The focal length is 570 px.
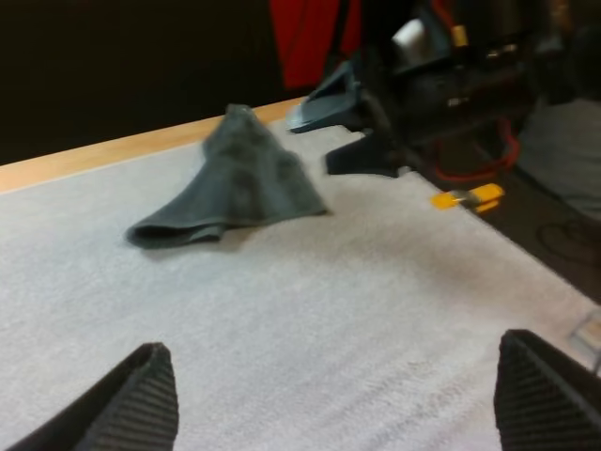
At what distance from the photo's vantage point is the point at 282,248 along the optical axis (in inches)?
26.78

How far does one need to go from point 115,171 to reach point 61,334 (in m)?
0.271

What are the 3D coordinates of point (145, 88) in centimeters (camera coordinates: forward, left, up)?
(120.3, 35.2, 30.6)

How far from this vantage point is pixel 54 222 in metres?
0.648

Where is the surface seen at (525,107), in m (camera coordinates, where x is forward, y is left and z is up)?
(0.444, -0.163, 0.098)

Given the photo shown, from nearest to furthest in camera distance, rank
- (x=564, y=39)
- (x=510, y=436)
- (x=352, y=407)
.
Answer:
(x=510, y=436) → (x=564, y=39) → (x=352, y=407)

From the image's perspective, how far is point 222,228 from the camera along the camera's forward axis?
0.676 m

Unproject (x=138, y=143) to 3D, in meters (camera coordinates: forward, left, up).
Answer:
(0.803, 0.244, 0.129)

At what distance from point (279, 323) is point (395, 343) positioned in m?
0.122

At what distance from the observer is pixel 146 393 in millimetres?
90

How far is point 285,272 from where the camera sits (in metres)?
0.649

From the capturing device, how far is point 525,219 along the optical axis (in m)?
1.216

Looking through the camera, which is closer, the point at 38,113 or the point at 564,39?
the point at 564,39

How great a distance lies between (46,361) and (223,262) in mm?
207

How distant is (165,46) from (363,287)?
2.542 feet

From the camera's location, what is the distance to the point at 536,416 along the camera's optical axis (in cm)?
8.7

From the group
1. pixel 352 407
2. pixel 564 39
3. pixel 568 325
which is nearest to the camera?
pixel 564 39

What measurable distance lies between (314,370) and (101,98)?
0.847 meters

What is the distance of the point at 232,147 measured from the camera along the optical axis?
0.791 meters

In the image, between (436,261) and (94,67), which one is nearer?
(436,261)

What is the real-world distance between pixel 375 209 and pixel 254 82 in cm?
71.7

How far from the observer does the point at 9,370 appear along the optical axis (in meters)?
0.496

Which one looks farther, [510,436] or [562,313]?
[562,313]
